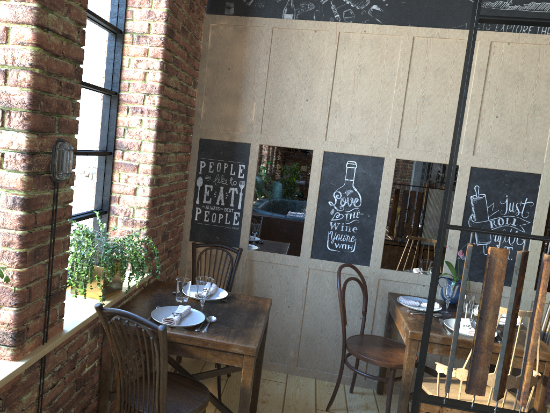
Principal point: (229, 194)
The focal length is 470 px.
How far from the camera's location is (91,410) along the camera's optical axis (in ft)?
7.40

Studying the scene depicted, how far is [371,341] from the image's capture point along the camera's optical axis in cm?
308

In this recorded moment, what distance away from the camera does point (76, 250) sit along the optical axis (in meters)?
2.33

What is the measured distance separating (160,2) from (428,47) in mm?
1784

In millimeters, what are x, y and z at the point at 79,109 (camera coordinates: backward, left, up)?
(-1789, 571, 318)

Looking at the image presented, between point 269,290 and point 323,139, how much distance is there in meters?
1.15

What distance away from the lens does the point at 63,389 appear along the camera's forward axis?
194 centimetres

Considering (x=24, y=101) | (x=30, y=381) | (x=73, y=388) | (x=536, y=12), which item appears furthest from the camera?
(x=536, y=12)

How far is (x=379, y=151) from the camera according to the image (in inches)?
128

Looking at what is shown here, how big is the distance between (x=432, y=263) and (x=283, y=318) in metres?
1.10

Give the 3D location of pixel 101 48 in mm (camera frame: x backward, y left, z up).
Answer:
(-2528, 687, 777)

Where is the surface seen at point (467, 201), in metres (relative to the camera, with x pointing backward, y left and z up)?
(-3.18, -1.59, -0.05)

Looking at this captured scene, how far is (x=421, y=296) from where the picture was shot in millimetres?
3275

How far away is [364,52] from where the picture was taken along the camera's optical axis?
127 inches

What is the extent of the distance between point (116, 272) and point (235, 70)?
68.7 inches

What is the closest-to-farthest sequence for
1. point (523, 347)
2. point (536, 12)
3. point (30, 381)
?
point (30, 381)
point (523, 347)
point (536, 12)

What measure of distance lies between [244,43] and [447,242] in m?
1.97

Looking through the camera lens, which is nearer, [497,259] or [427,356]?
[497,259]

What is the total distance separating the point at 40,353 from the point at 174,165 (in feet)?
5.37

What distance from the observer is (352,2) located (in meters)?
3.22

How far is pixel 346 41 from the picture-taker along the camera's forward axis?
3.23 m

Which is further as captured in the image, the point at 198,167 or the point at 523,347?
the point at 198,167

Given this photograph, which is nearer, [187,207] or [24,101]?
[24,101]
